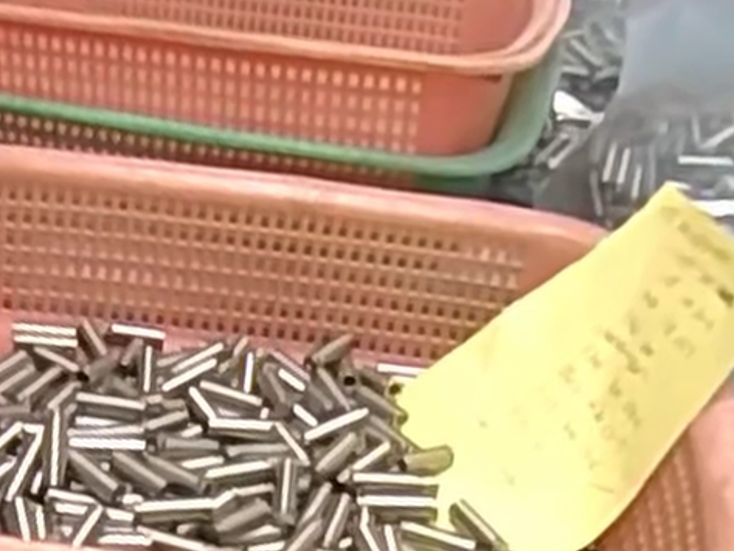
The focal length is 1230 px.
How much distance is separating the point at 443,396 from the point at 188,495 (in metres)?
0.123

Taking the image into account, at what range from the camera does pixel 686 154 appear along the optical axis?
0.517m

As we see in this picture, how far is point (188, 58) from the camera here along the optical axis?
481 millimetres

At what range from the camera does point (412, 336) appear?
0.499m

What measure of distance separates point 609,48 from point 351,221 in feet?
0.708

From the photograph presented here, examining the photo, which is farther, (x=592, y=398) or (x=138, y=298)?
(x=138, y=298)

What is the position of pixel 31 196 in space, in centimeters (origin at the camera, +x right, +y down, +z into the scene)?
(-12.9, -3.1, 46.5)

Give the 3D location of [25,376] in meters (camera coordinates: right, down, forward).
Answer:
(-0.128, 0.038, 0.449)

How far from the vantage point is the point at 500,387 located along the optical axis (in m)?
0.459

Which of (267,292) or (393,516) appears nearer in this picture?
(393,516)

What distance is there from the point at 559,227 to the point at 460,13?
219 millimetres

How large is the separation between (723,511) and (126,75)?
11.26 inches

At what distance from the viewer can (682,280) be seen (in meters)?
0.430

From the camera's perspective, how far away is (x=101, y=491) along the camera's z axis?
38.5cm

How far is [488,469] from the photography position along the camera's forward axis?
43.5 centimetres

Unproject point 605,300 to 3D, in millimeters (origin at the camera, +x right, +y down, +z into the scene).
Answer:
(84, 9, 453)

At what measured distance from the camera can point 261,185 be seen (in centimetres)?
48.0

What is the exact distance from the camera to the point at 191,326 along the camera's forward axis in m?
0.491

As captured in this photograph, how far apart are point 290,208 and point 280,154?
0.101 ft

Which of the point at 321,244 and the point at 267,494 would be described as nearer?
the point at 267,494

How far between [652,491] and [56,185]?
9.54 inches
